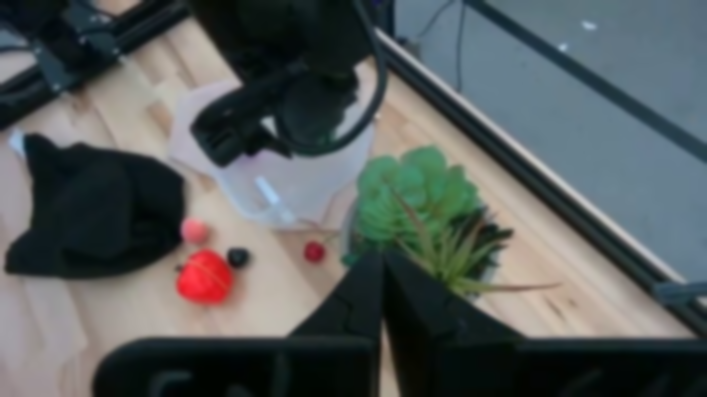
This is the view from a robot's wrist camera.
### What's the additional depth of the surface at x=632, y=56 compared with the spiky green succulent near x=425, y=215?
~1170 millimetres

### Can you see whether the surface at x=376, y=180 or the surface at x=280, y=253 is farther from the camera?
the surface at x=280, y=253

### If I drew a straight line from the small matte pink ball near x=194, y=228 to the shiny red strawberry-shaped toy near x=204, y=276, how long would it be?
~75 millimetres

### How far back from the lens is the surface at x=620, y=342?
~37 millimetres

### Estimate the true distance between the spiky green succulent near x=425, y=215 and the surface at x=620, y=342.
~234 millimetres

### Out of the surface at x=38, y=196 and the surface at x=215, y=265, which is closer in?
the surface at x=215, y=265

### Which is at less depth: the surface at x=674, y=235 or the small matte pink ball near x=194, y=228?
the small matte pink ball near x=194, y=228

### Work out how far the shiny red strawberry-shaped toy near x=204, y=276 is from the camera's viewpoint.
~385 millimetres

